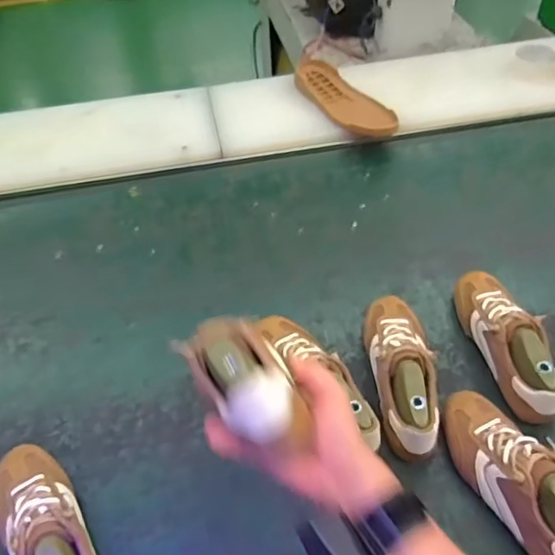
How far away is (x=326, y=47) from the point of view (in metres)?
1.371

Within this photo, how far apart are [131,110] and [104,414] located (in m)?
0.666

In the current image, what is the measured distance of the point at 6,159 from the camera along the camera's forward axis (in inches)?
41.53

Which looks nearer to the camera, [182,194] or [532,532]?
[532,532]

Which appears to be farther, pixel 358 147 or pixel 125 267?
pixel 358 147

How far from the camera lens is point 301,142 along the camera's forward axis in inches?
41.37

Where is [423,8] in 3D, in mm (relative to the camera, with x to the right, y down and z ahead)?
(325, -599, 1205)

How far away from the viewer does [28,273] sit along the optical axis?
0.880m

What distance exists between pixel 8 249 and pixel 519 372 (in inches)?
32.32

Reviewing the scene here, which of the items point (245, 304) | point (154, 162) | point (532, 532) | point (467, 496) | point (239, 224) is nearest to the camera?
point (532, 532)

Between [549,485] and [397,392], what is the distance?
182 mm

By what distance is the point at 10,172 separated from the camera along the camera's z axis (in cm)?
104.3

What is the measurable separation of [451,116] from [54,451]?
928 millimetres

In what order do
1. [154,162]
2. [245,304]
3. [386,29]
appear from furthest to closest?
[386,29], [154,162], [245,304]

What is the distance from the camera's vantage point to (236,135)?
105.6cm

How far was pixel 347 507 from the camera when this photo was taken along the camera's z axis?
395 mm

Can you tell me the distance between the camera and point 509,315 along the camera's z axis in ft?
2.308

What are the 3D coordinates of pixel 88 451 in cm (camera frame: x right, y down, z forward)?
(-24.0, 22.1, 66.6)

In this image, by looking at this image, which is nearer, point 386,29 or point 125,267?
point 125,267

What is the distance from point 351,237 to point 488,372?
12.23 inches

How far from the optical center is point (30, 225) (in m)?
0.954

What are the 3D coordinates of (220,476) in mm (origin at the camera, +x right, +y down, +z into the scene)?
(-70, 247, 651)

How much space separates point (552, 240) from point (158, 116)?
0.789m
